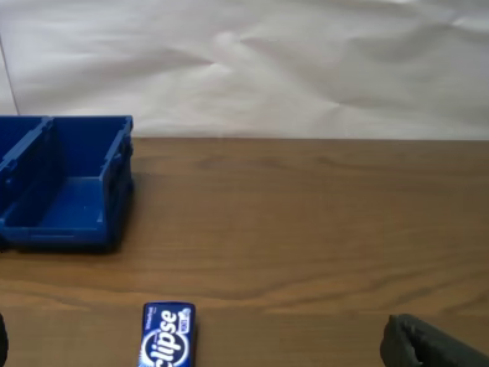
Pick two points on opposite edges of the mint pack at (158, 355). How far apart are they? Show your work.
Actual span ≈ 3.5 cm
Edges: (139, 355), (193, 355)
Span in pixels = 193 - 139 = 54 px
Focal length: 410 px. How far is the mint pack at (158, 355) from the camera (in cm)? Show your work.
Distance from the camera = focal length · actual span / span in pixels = 410 · 3.5 / 54 = 26.6 cm
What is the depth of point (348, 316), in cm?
31.4
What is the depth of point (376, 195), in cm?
47.0
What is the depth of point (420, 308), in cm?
32.0
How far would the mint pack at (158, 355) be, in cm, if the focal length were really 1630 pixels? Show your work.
Distance from the camera = focal length · actual span / span in pixels = 1630 · 3.5 / 54 = 105.6 cm
